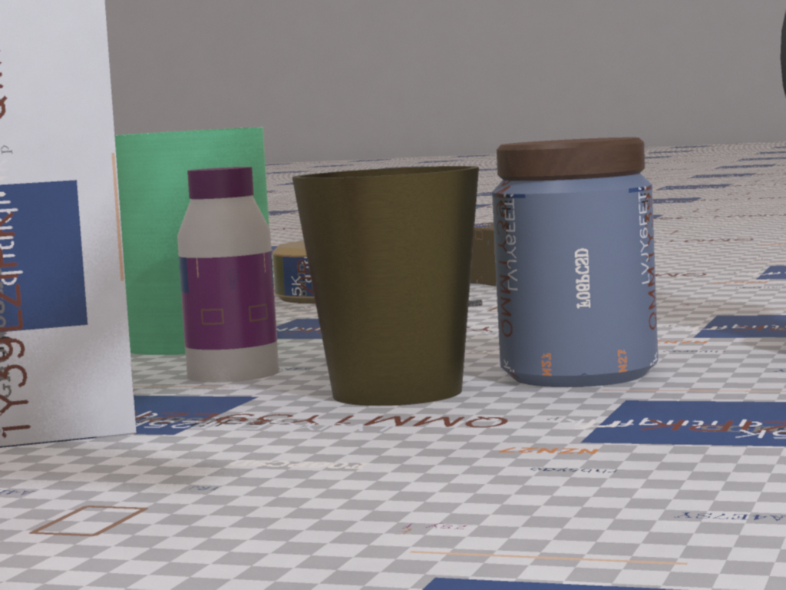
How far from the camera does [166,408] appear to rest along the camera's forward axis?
0.686 m

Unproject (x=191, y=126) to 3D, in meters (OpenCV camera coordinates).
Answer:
(-0.492, -0.412, 3.991)

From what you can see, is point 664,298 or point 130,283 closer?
point 130,283

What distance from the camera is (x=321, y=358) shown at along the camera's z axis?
0.801 meters

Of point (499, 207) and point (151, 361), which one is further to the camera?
point (151, 361)

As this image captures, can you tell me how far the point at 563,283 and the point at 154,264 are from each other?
9.93 inches

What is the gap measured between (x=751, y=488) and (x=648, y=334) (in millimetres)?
199

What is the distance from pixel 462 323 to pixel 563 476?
0.160 m

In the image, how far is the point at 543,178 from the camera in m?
0.674

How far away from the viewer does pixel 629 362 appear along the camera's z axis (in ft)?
2.233

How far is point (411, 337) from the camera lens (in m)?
0.657

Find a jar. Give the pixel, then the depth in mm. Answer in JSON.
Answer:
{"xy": [575, 262], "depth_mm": 671}

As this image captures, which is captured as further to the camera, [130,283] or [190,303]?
[130,283]

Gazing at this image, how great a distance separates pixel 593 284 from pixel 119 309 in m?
0.193

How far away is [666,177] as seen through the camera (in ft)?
7.614

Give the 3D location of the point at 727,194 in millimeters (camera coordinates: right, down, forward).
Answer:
(382, -114, 1865)

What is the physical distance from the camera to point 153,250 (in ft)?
2.739

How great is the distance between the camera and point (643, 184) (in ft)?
2.242
